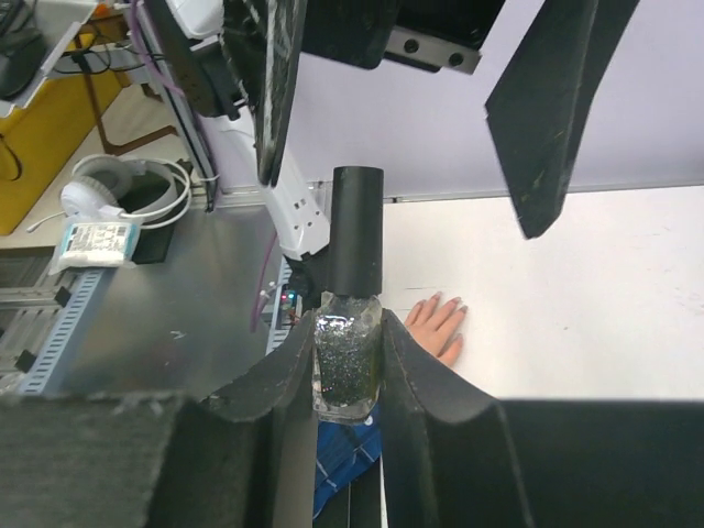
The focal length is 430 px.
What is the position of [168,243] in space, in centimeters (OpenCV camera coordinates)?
(-34.7, -4.9, 80.4)

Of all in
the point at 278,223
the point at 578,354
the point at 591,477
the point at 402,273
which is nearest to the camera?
the point at 591,477

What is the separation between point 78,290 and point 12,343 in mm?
124

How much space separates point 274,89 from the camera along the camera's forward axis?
0.12m

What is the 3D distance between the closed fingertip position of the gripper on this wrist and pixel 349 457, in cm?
39.2

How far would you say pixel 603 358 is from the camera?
0.58 m

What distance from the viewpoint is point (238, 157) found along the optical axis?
84.0 cm

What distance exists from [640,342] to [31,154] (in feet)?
8.73

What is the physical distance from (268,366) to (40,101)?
110.39 inches

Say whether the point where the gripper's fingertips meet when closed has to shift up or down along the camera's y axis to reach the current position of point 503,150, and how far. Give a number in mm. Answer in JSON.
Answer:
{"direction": "up", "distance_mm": 62}

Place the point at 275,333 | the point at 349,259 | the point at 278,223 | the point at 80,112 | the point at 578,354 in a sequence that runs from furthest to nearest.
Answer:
the point at 80,112
the point at 275,333
the point at 578,354
the point at 278,223
the point at 349,259

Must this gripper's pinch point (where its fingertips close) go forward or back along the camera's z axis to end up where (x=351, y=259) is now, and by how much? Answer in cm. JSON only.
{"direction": "back", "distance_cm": 3.2}

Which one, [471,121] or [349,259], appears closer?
[349,259]

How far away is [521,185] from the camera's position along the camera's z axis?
0.14 m

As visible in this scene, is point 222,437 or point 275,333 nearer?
point 222,437

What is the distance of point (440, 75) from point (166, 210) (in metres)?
0.54

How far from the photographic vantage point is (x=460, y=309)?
25.17 inches

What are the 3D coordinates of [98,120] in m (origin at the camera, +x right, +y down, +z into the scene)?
(-1.497, -0.874, 2.493)

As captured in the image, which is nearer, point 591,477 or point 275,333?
point 591,477

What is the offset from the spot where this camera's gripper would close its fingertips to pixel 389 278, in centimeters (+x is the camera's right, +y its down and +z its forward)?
(6.1, -0.2, 56.0)

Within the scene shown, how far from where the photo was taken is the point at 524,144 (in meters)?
0.15

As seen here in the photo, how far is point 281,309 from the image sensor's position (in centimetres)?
68.9

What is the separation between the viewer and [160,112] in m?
2.64

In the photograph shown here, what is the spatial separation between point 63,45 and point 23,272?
1.846 feet

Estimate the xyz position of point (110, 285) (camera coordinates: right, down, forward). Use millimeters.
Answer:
(-433, 28, 759)

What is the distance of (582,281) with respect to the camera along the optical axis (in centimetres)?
66.7

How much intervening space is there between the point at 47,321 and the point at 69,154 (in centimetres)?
211.6
